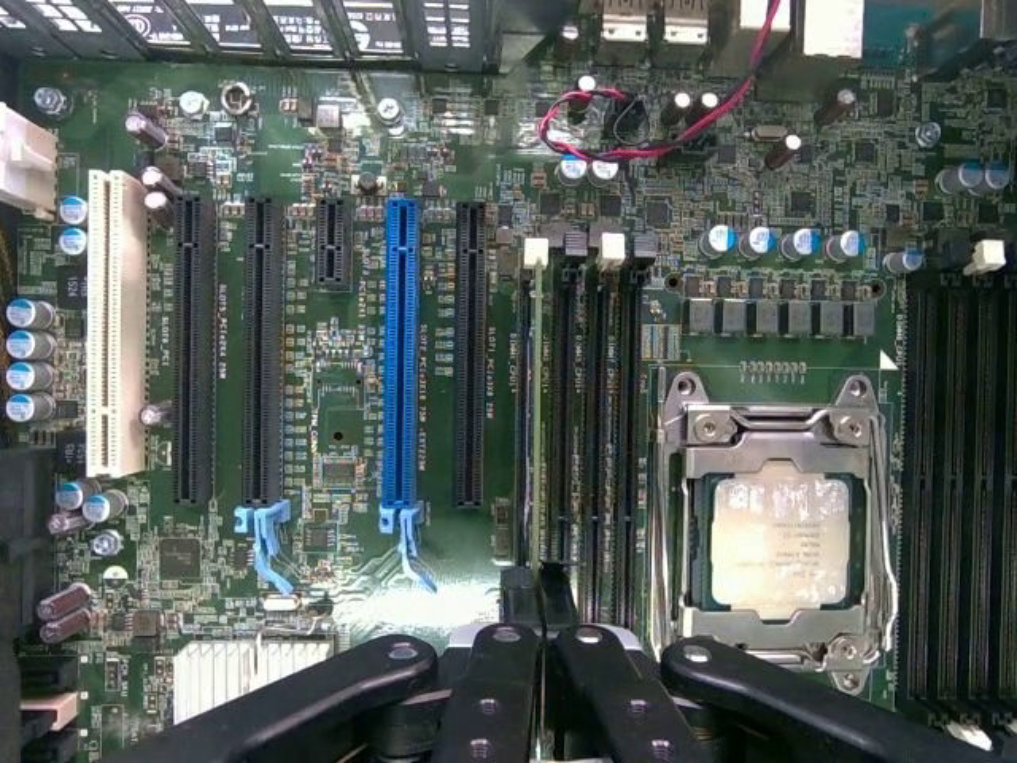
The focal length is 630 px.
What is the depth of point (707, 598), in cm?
19.2
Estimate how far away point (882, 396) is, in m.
0.200
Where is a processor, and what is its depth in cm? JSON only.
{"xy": [779, 542], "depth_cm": 19.2}
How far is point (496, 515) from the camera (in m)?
0.194
